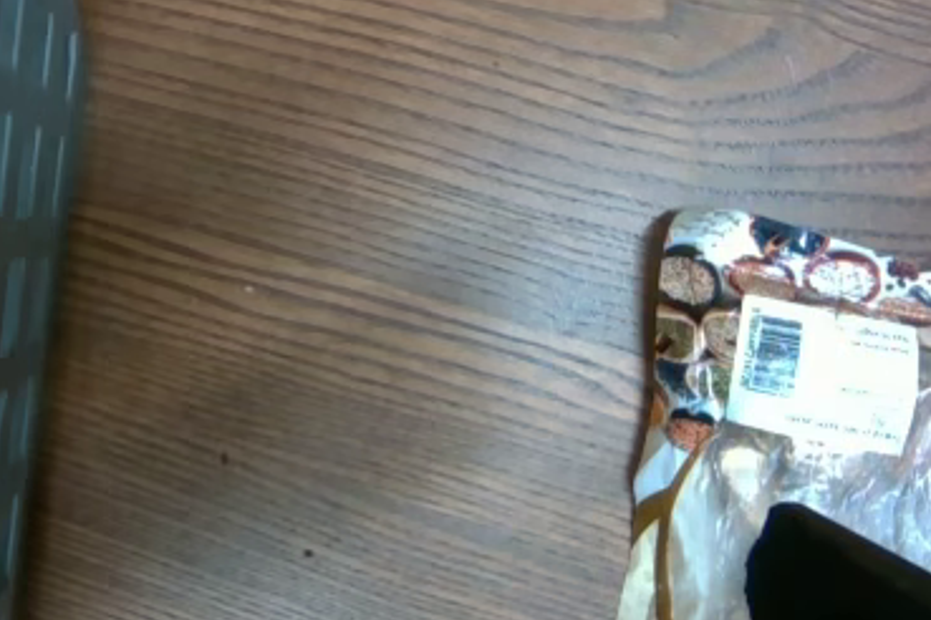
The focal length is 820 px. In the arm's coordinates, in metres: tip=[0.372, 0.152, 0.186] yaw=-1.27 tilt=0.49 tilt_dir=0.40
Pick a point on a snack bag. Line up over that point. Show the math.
Snack bag: at (914, 401)
Going straight down, the gripper lands at: (379, 361)
Offset right in the picture ≈ 0.160 m
Offset up in the picture ≈ -0.006 m
Picture right, in the arm's axes = (cos(yaw), sin(yaw)) = (cos(-1.27), sin(-1.27)) = (0.296, -0.955)
Picture up, in the arm's axes = (-sin(yaw), cos(yaw)) = (0.955, 0.296)
Move = offset right × picture right + offset up × picture up = 0.160 × (0.296, -0.955) + (-0.006) × (0.955, 0.296) = (0.042, -0.155) m
Target = tip + move = (0.372, 0.152) + (0.042, -0.155) = (0.414, -0.003) m
Distance to move = √(0.042² + (-0.155)²) = 0.161 m
Lined up before the move (within 0.02 m)? 0.161 ≥ 0.02, so no
